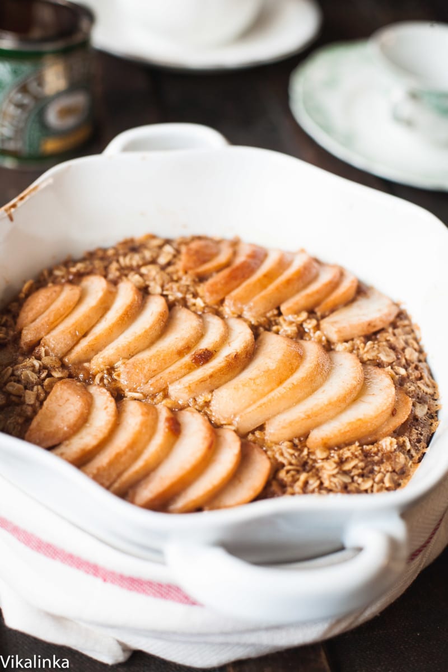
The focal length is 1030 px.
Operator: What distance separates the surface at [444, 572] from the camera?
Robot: 54.6 centimeters from the camera.
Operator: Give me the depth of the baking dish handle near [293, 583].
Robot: About 41.8 centimeters from the camera.
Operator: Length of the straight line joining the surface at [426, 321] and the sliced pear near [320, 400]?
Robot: Around 11.1 centimeters, point to point.
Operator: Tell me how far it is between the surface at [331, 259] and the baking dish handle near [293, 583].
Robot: Roughly 28.5 centimeters in a straight line.
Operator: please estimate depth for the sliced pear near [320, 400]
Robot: Its depth is about 53.2 centimeters.
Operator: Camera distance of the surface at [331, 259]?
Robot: Somewhere near 65.8 centimeters.
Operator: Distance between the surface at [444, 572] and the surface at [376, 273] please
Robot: Close to 19.4 centimeters.
